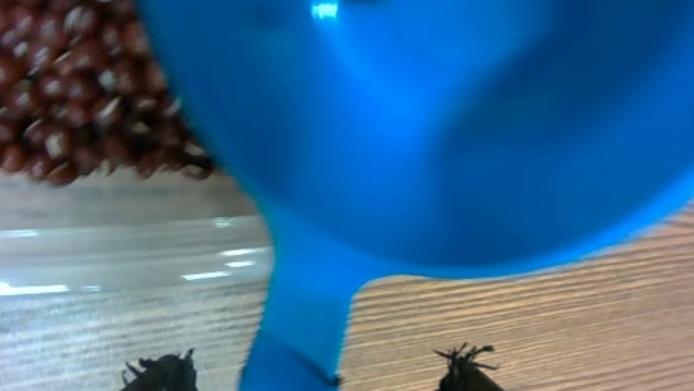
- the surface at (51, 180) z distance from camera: 4 inches
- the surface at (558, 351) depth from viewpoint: 11 inches
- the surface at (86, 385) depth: 7 inches
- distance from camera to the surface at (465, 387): 3 inches
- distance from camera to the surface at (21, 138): 4 inches
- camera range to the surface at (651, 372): 12 inches
